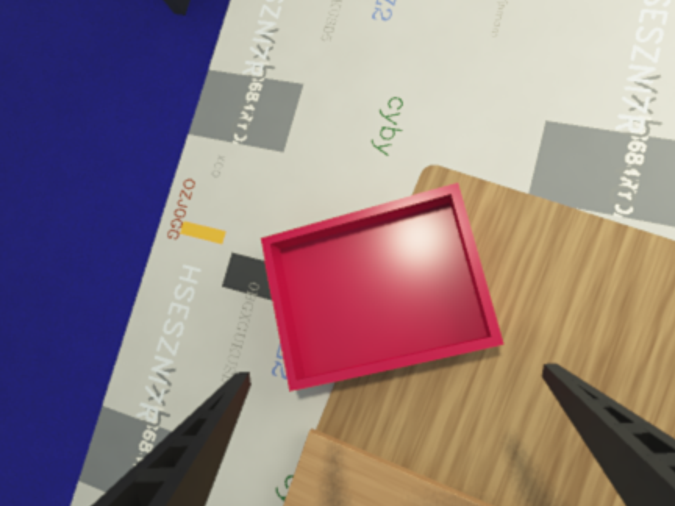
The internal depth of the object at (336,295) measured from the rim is 0.8 in.
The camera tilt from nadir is 18 degrees.
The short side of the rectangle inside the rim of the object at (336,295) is 4.1 in.
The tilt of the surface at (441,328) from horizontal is 0 degrees.
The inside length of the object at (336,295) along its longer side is 5.6 in.
